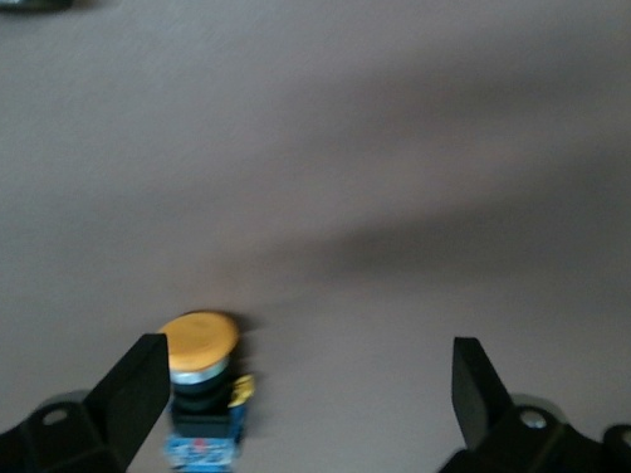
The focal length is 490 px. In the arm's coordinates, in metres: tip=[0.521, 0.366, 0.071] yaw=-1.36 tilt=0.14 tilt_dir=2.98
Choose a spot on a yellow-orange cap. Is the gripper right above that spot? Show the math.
Yellow-orange cap: at (203, 337)
Spot straight below the gripper: (332, 255)
Error right in the image ~ -0.060 m
Error up in the image ~ -0.034 m
Image right, in the arm's axes = (cos(yaw), sin(yaw)) = (cos(-1.36), sin(-1.36)) = (0.209, -0.978)
Image up, in the arm's axes = (-sin(yaw), cos(yaw)) = (0.978, 0.209)
Move = error right * image right + error up * image up = -0.060 * (0.209, -0.978) + (-0.034) * (0.978, 0.209) = (-0.046, 0.052) m
Goal = tip + move = (0.521, 0.366) + (-0.046, 0.052) = (0.475, 0.418) m
Length of the move = sqrt((-0.046)**2 + 0.052**2) = 0.069 m
Lined up (within 0.02 m)? 0.069 >= 0.02, so no
